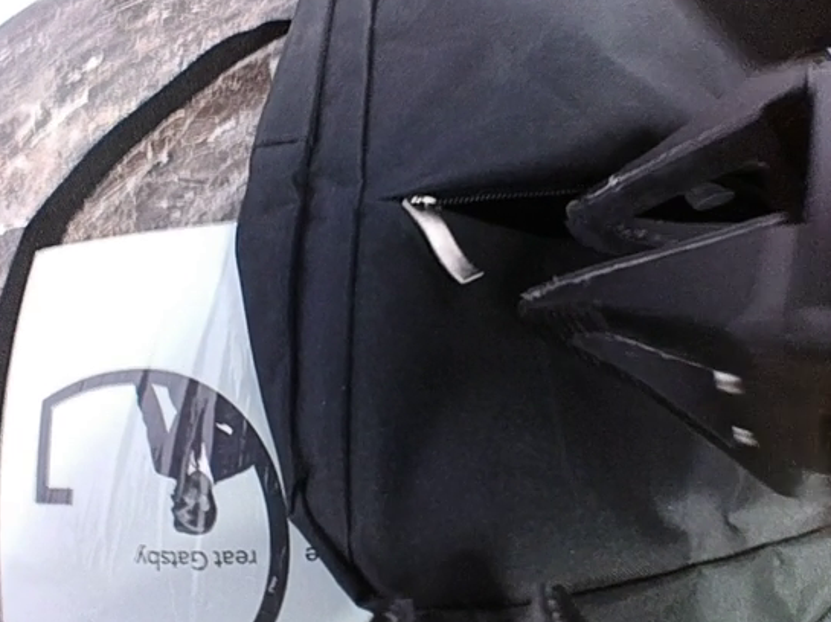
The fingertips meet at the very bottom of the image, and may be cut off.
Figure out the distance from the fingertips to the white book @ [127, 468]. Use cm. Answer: 11.5
